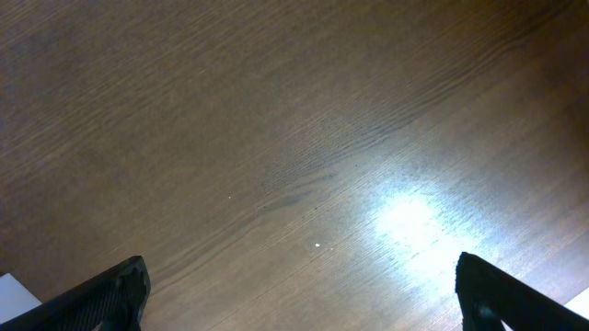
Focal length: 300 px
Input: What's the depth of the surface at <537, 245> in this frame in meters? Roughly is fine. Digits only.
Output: 0.41
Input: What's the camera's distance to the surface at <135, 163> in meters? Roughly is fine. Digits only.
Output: 0.30
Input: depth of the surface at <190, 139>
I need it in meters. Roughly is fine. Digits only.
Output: 0.30
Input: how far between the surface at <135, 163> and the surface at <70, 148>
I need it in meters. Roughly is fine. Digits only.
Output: 0.06
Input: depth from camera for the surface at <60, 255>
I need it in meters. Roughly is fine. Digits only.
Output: 0.30
